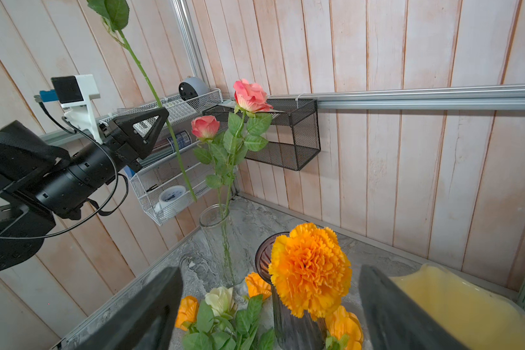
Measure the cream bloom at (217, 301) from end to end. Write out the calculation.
Actual span: about 6.0 cm
Edges: (206, 302), (233, 300)
Span in pixels = sqrt((233 - 206)^2 + (302 - 300)^2) = 27 px
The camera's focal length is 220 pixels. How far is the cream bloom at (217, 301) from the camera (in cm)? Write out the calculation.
Depth = focal length * actual span / span in pixels = 220 * 6.0 / 27 = 48.9 cm
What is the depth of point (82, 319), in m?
0.590
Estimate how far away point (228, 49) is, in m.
0.700
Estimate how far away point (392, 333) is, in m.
0.080
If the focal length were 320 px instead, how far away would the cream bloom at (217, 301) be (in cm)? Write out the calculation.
Depth = focal length * actual span / span in pixels = 320 * 6.0 / 27 = 71.1 cm
